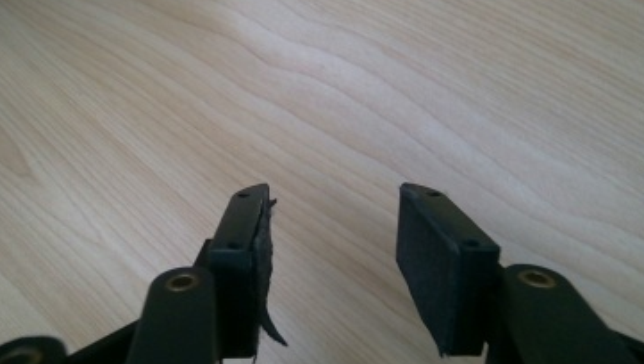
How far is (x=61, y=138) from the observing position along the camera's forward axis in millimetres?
174

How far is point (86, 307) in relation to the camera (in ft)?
0.507

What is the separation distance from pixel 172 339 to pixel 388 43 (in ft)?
0.490

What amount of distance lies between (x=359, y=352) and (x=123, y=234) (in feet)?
0.352

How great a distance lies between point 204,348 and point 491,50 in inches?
6.29

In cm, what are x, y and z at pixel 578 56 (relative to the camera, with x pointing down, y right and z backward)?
(-5.0, 10.2, -15.9)

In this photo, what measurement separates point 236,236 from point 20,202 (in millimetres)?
152

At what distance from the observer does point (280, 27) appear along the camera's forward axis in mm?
176

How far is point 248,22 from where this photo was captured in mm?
178

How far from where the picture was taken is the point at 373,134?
6.29 inches

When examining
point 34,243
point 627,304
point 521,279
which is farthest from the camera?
point 34,243

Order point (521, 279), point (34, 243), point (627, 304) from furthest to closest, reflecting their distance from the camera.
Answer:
point (34, 243)
point (627, 304)
point (521, 279)

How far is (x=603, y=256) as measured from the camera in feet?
0.462

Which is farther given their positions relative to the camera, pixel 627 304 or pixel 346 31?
pixel 346 31

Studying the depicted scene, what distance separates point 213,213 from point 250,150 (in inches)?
1.20

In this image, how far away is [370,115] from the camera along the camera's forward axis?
16.2 centimetres

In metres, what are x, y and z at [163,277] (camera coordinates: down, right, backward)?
(0.017, -0.029, -0.068)

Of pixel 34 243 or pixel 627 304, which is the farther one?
pixel 34 243

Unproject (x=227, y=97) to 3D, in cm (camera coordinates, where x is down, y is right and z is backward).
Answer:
(-3.8, -4.2, -17.0)

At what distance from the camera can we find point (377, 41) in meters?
0.169

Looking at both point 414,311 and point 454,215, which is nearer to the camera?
point 454,215

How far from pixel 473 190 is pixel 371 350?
71 millimetres

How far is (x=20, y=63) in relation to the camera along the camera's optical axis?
0.186m
